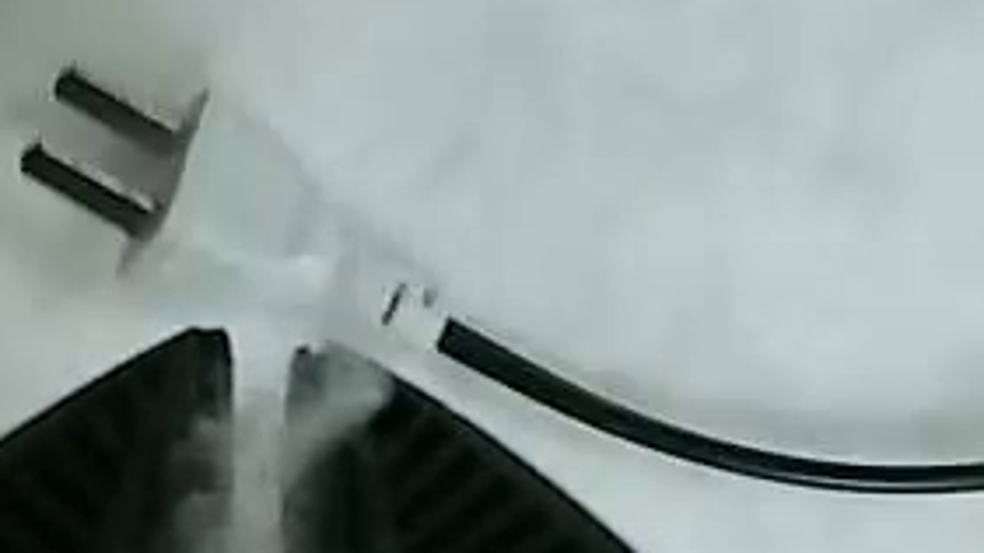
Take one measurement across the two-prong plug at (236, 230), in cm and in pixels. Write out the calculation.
True size ~ 2.0 cm
Edge pixels: (214, 289), (272, 135)
Apparent size = sqrt((272 - 214)**2 + (289 - 135)**2) = 165 px
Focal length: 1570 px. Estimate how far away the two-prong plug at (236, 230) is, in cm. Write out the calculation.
Distance from the camera = focal length * true size / apparent size = 1570 * 2.0 / 165 = 19.0 cm
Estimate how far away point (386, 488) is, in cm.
11.8
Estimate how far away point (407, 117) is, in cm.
19.3
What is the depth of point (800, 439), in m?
0.19
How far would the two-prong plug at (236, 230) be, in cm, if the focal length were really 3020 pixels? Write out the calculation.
Distance from the camera = focal length * true size / apparent size = 3020 * 2.0 / 165 = 36.6 cm
